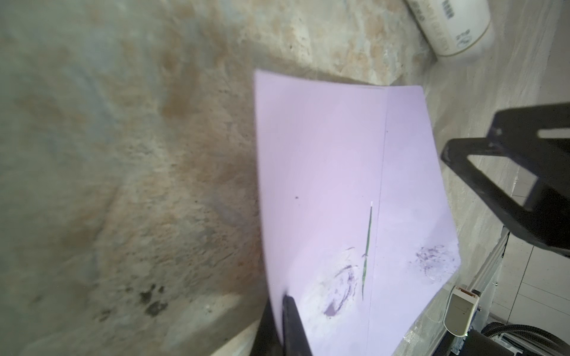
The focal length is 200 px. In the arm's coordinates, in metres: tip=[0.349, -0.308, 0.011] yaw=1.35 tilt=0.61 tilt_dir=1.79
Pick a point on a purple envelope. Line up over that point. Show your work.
Purple envelope: at (361, 250)
Going straight down, the gripper lands at: (272, 303)
Gap right in the picture ≈ 0.064 m
Gap up in the picture ≈ 0.009 m
Picture right, in the arm's axes = (cos(yaw), sin(yaw)) = (cos(1.35), sin(1.35)) = (0.219, 0.976)
Picture up, in the arm's axes = (-sin(yaw), cos(yaw)) = (-0.976, 0.219)
Move = gap right * picture right + gap up * picture up = 0.064 * (0.219, 0.976) + 0.009 * (-0.976, 0.219) = (0.005, 0.064) m
Target = tip + move = (0.349, -0.308) + (0.005, 0.064) = (0.354, -0.244) m
Length of the move = sqrt(0.005^2 + 0.064^2) = 0.064 m
Already lined up (within 0.02 m)? 0.064 >= 0.02, so no
